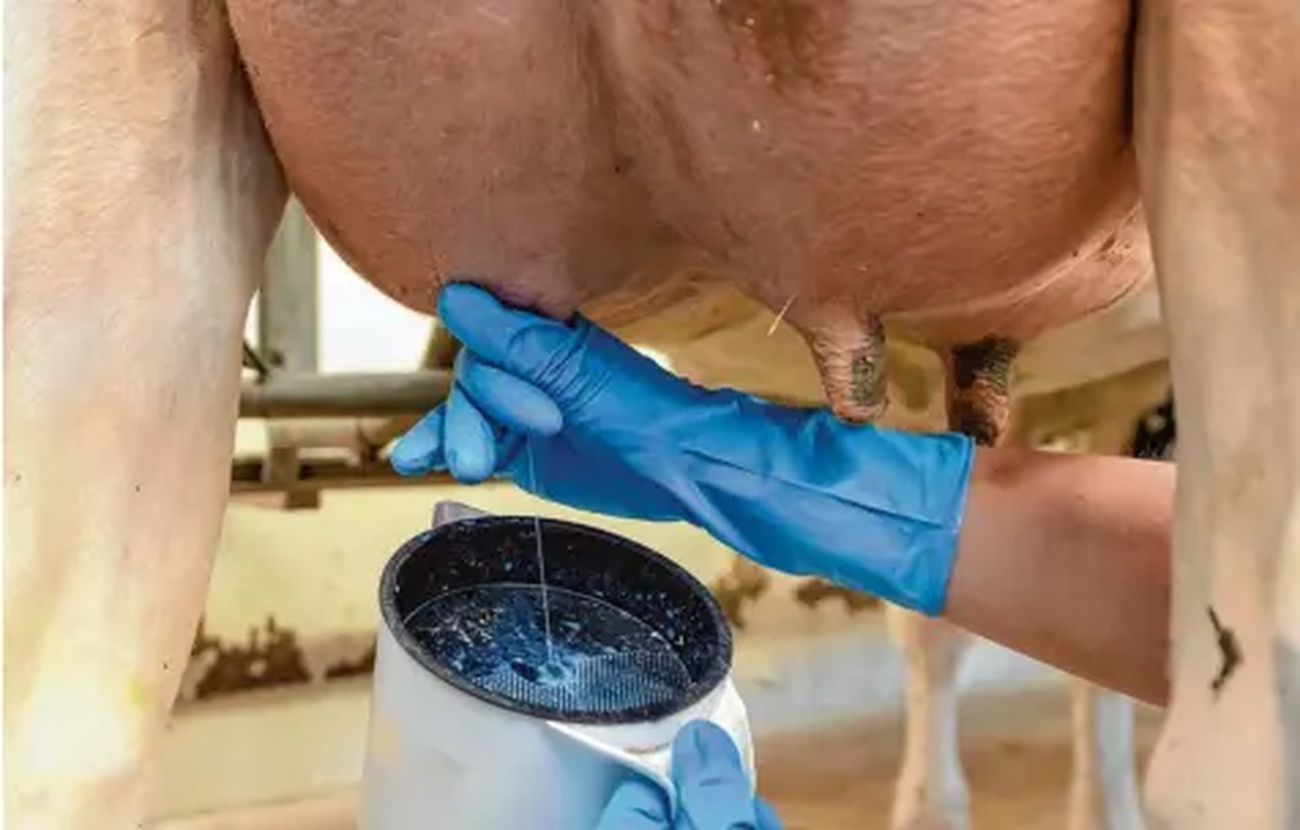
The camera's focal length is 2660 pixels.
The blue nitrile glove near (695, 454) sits 1274 millimetres from the camera.
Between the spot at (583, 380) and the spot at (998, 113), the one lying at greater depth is the spot at (583, 380).
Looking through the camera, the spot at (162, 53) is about 1134 millimetres away.
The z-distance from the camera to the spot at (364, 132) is 1103 millimetres.
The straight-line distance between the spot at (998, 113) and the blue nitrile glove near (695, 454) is 299 millimetres.
